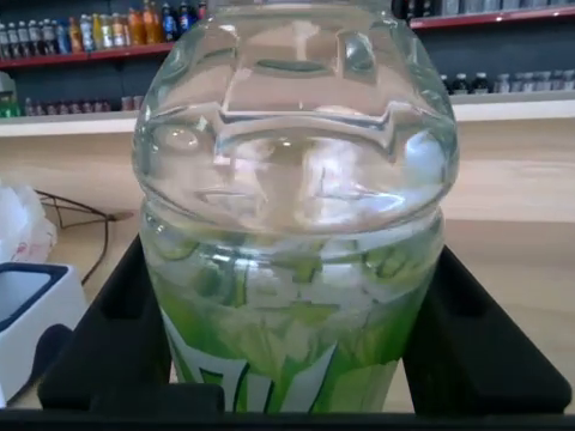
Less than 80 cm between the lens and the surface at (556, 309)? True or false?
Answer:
true
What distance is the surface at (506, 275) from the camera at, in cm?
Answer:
49.2 cm
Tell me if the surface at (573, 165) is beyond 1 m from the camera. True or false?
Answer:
false
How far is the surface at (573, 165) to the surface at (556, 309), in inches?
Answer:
8.7 in
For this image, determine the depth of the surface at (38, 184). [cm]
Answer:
73.7 cm
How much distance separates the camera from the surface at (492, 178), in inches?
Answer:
22.3 in
